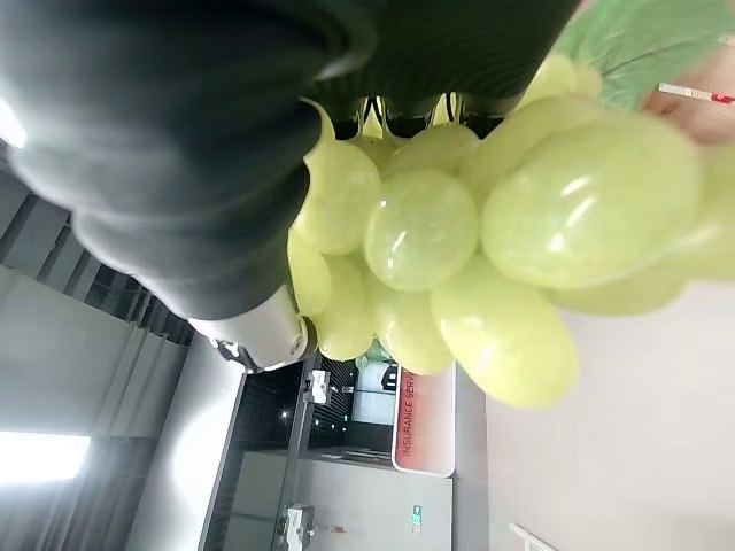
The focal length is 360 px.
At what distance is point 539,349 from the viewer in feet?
0.266

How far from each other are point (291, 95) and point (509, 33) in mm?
42

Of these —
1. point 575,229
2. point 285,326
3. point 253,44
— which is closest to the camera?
point 253,44

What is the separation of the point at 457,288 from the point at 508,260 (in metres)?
0.016

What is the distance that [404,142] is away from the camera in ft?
0.386

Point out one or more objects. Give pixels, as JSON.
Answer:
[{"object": "grapes", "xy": [488, 241]}]

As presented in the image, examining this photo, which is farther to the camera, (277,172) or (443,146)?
(443,146)

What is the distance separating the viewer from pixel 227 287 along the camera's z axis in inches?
2.76

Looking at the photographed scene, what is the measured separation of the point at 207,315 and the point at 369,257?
4.2 centimetres

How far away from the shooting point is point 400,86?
0.079 meters

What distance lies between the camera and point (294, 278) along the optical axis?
104mm

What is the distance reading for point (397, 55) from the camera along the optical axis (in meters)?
0.068

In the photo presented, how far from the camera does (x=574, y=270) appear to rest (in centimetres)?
6.8

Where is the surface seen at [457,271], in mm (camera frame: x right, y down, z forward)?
(26, -5, 88)

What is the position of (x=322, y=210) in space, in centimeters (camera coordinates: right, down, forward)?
(-0.8, -2.2, 9.8)

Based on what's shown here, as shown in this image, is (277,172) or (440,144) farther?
(440,144)

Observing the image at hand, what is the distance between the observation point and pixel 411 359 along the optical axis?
4.37 inches
